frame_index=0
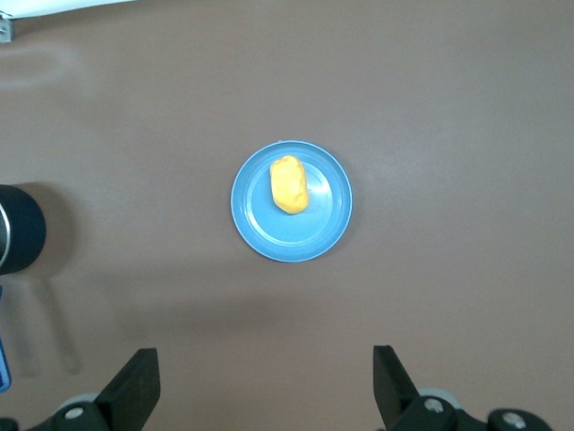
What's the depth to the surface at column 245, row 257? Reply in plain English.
The z-distance from the camera to the surface at column 245, row 257 is 62.5 cm.

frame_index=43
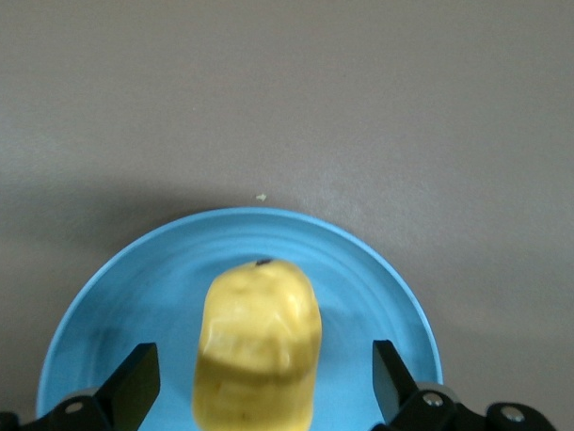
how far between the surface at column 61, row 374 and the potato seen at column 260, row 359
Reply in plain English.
Going straight from the surface at column 61, row 374 to the potato seen at column 260, row 359 covers 10.1 cm.

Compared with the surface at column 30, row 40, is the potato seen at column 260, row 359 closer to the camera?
yep

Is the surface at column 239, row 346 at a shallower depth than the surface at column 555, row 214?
yep

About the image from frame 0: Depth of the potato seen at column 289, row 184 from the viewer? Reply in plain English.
From the lens, the potato seen at column 289, row 184 is about 56.1 cm away.

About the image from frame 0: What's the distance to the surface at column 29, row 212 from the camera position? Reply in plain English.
From where the picture was taken, the surface at column 29, row 212 is about 62.1 cm away.

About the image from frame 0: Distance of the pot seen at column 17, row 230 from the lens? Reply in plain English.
In camera coordinates, the pot seen at column 17, row 230 has a depth of 58.5 cm.

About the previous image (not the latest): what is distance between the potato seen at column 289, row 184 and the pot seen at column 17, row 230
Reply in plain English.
Measured point to point, the potato seen at column 289, row 184 and the pot seen at column 17, row 230 are 44.5 cm apart.

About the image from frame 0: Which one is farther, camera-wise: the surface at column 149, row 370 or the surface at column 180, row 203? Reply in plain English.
Looking at the surface at column 149, row 370 and the surface at column 180, row 203, the one further back is the surface at column 180, row 203.

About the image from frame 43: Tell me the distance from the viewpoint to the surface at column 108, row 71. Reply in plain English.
The distance between the camera and the surface at column 108, row 71 comes out to 19.1 cm.

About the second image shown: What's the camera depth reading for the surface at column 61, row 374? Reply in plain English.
The image puts the surface at column 61, row 374 at a depth of 17.2 cm.

